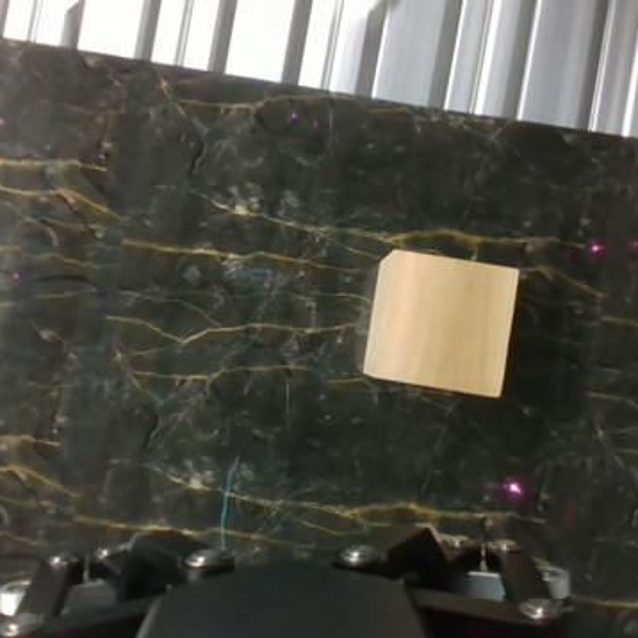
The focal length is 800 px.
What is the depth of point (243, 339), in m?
0.43
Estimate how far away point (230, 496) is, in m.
0.42
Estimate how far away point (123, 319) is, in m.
0.42
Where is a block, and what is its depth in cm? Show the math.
Location: (444, 296)
Endpoints: (431, 385), (451, 259)
Size in the image = √((451 - 431)² + (385 - 259)²) = 128 px
Real size ≈ 5.9 cm
Distance = focal length × real size / size in the image = 800 × 5.9 / 128 = 36.9 cm
